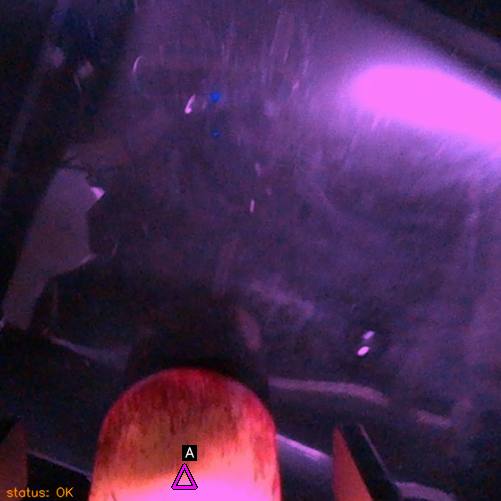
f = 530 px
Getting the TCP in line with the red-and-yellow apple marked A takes 0.002 m right and 0.002 m down.
